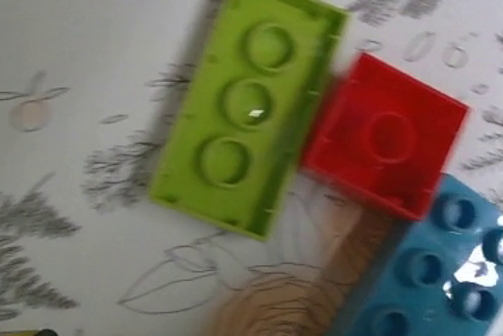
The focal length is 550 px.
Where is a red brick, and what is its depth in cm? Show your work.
Pixel: (385, 136)
Endpoints: (324, 106), (443, 168)
Apparent size = sqrt((443 - 324)^2 + (168 - 106)^2) = 134 px
Real size ≈ 3.3 cm
Distance = focal length * real size / apparent size = 550 * 3.3 / 134 = 13.5 cm
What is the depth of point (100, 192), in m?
0.145
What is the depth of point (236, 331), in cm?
14.7
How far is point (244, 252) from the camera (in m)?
0.149
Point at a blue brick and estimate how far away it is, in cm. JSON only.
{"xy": [427, 311], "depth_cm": 13.5}
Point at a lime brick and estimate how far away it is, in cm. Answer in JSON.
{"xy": [248, 103], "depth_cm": 14.3}
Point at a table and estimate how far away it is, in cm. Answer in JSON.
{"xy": [7, 26], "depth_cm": 14.5}
